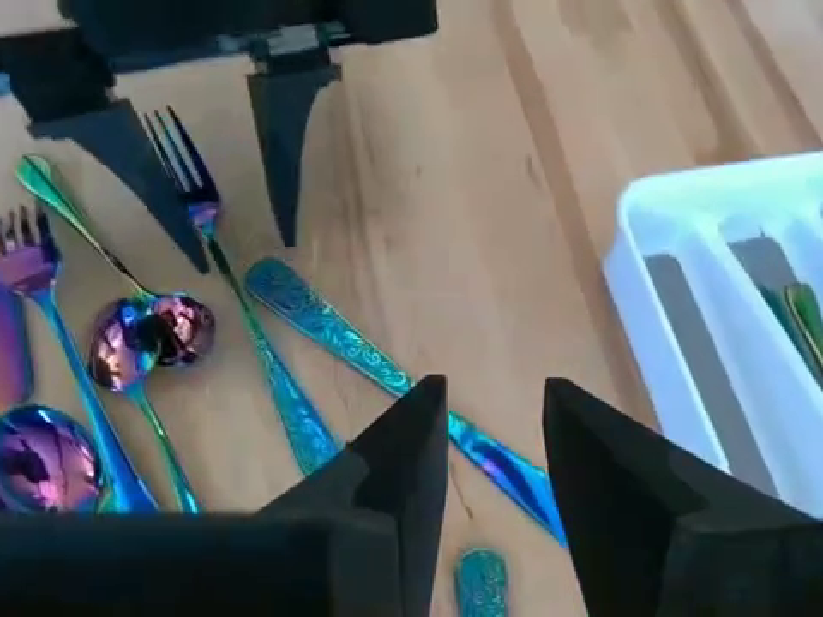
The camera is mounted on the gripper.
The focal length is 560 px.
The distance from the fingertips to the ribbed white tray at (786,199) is 222 millimeters.
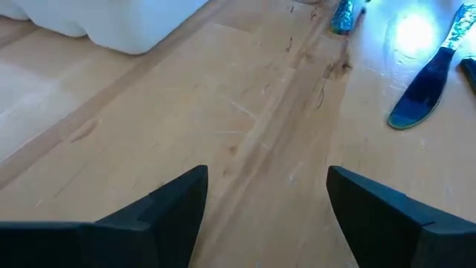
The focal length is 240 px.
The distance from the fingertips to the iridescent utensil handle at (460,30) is 253 millimeters.
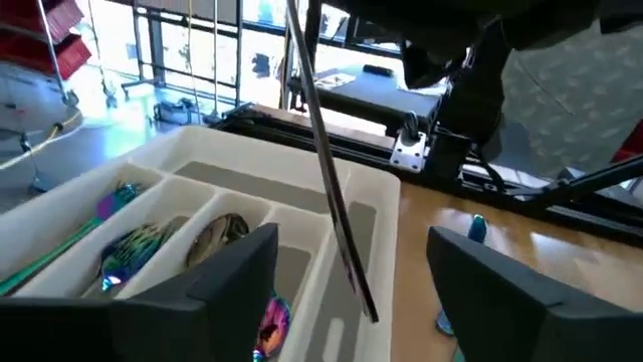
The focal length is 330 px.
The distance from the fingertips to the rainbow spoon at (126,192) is 301 millimeters.
